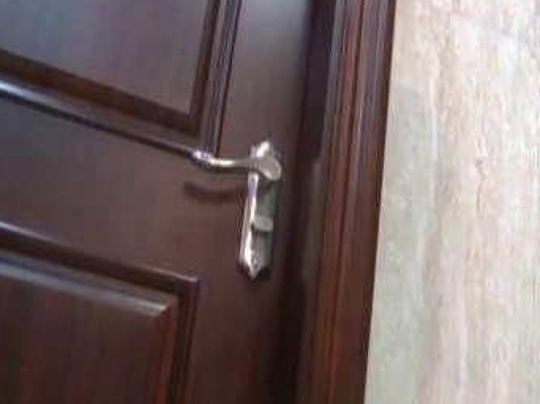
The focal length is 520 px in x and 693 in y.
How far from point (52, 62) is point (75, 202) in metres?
0.144

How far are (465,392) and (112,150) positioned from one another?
19.30 inches

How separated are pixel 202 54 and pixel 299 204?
208 millimetres

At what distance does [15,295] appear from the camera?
58.7 cm

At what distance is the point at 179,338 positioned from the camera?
630mm

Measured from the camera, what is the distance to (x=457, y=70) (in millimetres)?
713

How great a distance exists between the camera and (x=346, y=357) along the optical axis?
566mm

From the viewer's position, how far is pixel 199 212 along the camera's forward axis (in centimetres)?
67.2

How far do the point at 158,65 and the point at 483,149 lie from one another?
0.441 metres

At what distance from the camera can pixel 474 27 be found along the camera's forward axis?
0.738 meters

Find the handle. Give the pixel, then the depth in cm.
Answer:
[253, 196], 69.3 cm

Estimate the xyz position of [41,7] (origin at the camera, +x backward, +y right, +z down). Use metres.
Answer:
(-0.672, -0.300, -0.191)

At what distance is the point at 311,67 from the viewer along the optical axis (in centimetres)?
74.7

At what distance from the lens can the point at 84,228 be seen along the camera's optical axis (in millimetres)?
626

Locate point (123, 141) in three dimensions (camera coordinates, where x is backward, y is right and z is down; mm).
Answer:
(-665, -191, -59)
